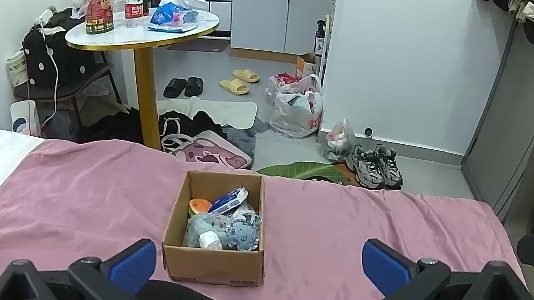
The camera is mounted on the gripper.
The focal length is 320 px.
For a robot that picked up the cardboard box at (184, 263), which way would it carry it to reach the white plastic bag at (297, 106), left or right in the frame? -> right
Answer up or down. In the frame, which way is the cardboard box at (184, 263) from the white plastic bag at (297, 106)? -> down
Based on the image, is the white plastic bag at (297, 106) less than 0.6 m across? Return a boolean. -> true
